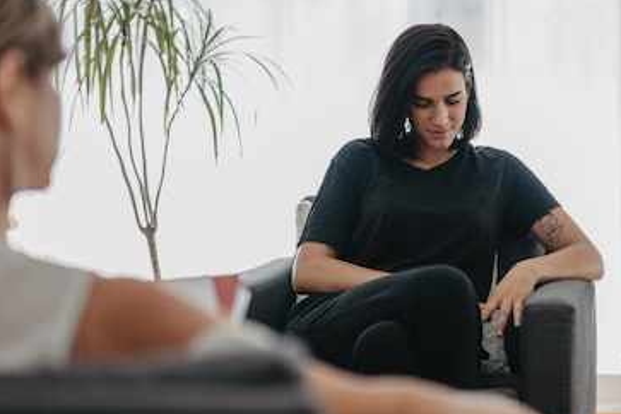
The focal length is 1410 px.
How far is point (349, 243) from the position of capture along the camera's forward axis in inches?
131

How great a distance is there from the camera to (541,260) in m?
3.14

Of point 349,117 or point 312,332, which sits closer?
point 312,332

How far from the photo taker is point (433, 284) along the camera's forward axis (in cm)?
279

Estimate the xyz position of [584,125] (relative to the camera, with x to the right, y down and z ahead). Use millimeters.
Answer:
(863, -256, 4412)

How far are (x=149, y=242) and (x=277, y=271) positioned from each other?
24.9 inches

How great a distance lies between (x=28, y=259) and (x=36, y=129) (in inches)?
5.8

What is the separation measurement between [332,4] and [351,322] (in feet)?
6.19

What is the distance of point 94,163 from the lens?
4.76 meters

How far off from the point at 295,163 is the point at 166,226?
0.49 meters

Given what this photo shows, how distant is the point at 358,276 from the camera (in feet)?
10.3

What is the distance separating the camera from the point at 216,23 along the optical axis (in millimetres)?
4620

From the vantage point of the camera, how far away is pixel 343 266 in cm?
319

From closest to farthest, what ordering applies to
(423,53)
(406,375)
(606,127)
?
(406,375), (423,53), (606,127)

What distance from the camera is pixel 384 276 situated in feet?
9.87

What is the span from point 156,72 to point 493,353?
201 cm

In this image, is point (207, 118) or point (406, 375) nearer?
point (406, 375)

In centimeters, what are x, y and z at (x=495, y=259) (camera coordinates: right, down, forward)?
(44, 13, 338)

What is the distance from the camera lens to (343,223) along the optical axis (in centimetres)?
330

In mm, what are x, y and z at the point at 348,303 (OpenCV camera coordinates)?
(79, 201, 2943)

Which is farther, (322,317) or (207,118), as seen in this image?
(207,118)

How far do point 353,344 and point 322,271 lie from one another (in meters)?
0.30

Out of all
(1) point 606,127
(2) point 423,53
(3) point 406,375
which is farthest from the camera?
(1) point 606,127
